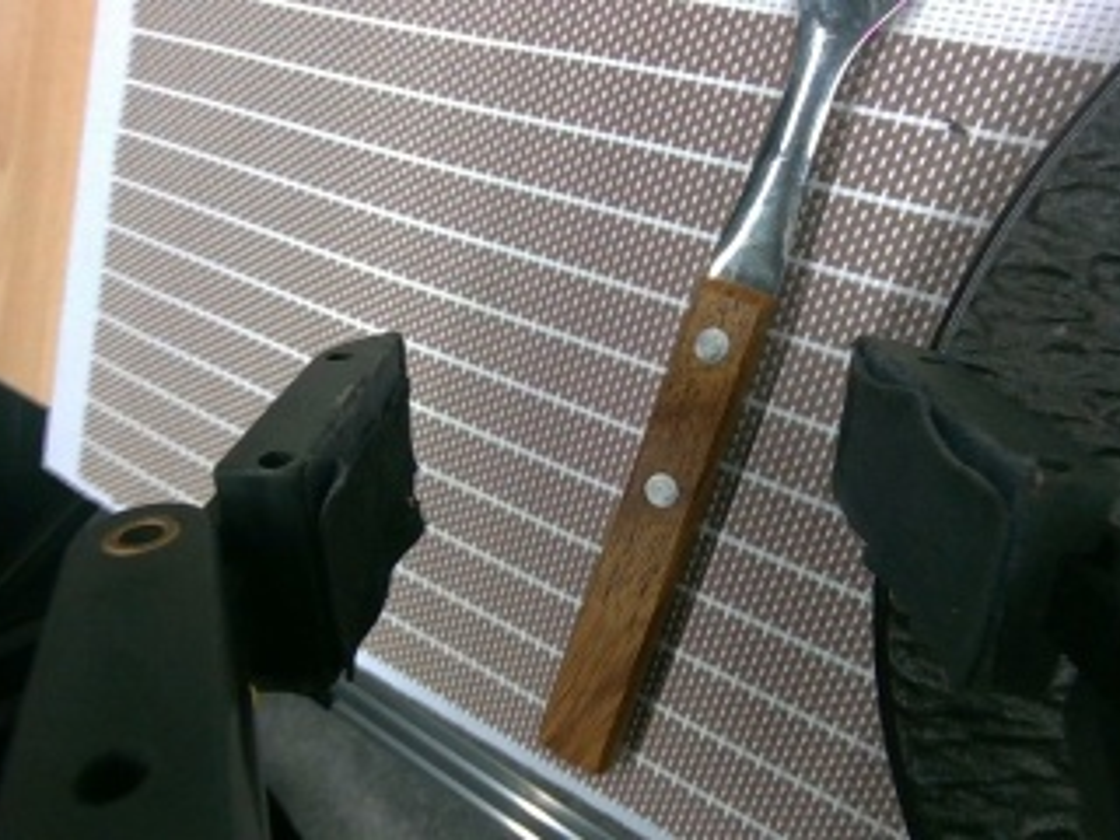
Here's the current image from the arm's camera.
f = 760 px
Q1. what is distance of the wooden handle to the camera
Report lengths in cm. Round it. Tell me briefly.
A1. Around 14 cm.

